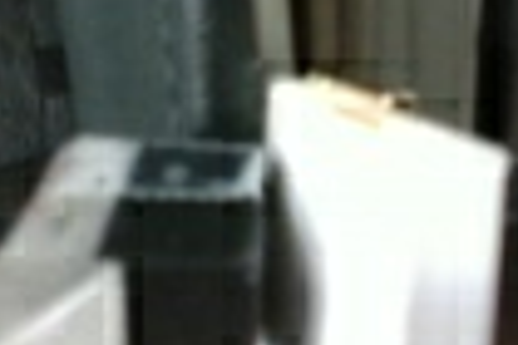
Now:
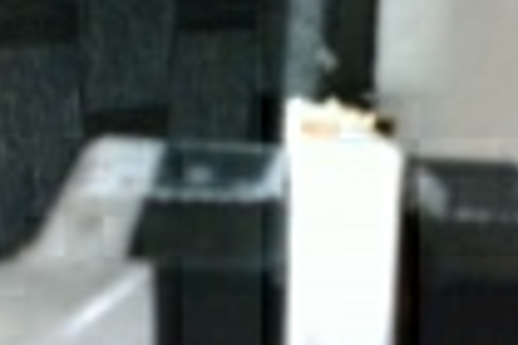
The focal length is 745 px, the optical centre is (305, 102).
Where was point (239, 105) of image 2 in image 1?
out of view
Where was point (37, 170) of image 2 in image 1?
out of view
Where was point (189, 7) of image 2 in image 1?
out of view
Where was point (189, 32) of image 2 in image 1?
out of view
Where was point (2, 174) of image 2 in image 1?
out of view
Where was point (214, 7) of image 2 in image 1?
out of view
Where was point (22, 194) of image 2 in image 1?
out of view
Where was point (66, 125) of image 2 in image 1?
out of view
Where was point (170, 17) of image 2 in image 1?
out of view
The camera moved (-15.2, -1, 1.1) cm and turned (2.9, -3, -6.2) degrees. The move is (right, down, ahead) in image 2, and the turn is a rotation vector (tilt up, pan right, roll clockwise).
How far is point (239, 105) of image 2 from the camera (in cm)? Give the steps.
Match in image 1: out of view, so can't triangulate
Depth ≈ 33.1 cm
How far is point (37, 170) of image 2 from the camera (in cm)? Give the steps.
Match in image 1: out of view, so can't triangulate
Depth ≈ 30.9 cm
